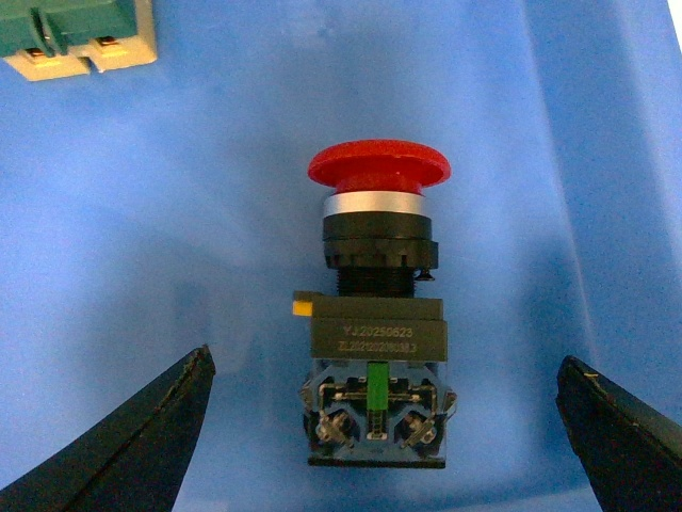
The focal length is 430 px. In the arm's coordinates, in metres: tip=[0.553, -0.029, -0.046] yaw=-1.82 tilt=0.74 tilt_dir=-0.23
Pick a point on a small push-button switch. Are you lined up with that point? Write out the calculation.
Small push-button switch: at (378, 268)
Spot straight below the gripper: (377, 351)
Gap right in the picture ≈ 0.000 m
Gap up in the picture ≈ 0.020 m
Picture right, in the arm's axes = (cos(yaw), sin(yaw)) = (cos(-1.82), sin(-1.82)) = (-0.247, -0.969)
Picture up, in the arm's axes = (-sin(yaw), cos(yaw)) = (0.969, -0.247)
Move = gap right × picture right + gap up × picture up = 0.000 × (-0.247, -0.969) + 0.020 × (0.969, -0.247) = (0.019, -0.005) m
Target = tip + move = (0.553, -0.029) + (0.019, -0.005) = (0.572, -0.034) m
Distance to move = √(0.019² + (-0.005)²) = 0.01965 m
Lined up (within 0.02 m)? 0.01965 < 0.02, so yes
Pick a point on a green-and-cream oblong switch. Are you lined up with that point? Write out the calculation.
Green-and-cream oblong switch: at (80, 36)
Spot straight below the gripper: (377, 351)
Gap right in the picture ≈ -0.088 m
Gap up in the picture ≈ 0.089 m
Picture right, in the arm's axes = (cos(yaw), sin(yaw)) = (cos(-1.82), sin(-1.82)) = (-0.247, -0.969)
Picture up, in the arm's axes = (-sin(yaw), cos(yaw)) = (0.969, -0.247)
Move = gap right × picture right + gap up × picture up = -0.088 × (-0.247, -0.969) + 0.089 × (0.969, -0.247) = (0.108, 0.063) m
Target = tip + move = (0.553, -0.029) + (0.108, 0.063) = (0.661, 0.034) m
Distance to move = √(0.108² + 0.063²) = 0.125 m
Lined up (within 0.02 m)? 0.125 ≥ 0.02, so no
